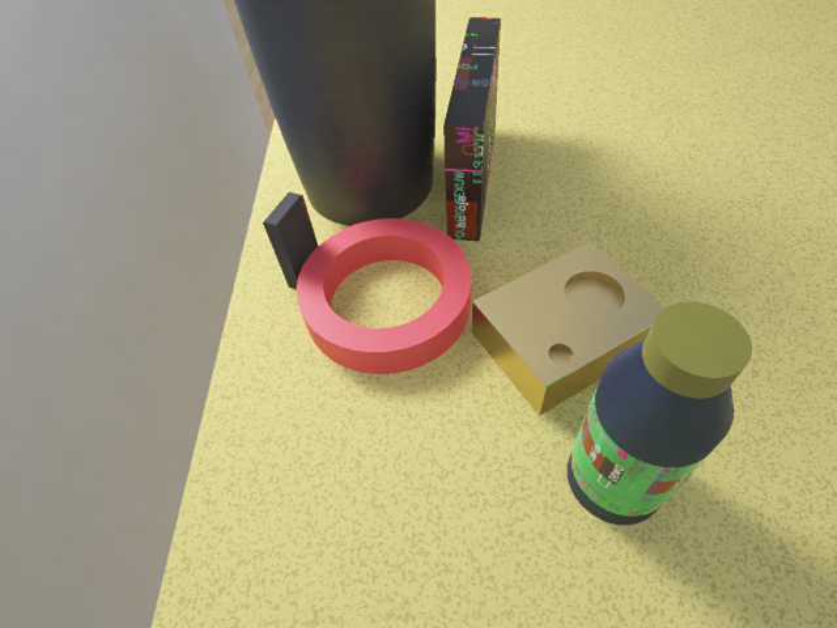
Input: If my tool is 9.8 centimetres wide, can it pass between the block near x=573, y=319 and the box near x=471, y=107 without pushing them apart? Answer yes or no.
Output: no
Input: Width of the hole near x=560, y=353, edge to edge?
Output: roughly 1.3 centimetres
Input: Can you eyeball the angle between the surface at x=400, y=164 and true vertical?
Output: roughly 4 deg
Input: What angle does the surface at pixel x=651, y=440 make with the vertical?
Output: roughly 22 deg
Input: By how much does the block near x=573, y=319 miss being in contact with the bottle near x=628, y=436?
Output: roughly 2.3 centimetres
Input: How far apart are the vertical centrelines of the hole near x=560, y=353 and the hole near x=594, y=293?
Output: roughly 4.7 centimetres
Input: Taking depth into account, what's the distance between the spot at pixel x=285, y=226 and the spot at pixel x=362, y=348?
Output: roughly 8.9 centimetres
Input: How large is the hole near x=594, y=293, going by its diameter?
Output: roughly 3.4 centimetres
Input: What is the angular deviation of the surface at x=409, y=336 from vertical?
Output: roughly 90 deg
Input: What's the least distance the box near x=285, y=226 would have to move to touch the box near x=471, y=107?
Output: roughly 8.9 centimetres
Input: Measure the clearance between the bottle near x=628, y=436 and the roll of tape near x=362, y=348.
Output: roughly 9.2 centimetres
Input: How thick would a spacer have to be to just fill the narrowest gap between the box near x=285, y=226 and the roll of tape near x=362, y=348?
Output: roughly 0.4 centimetres
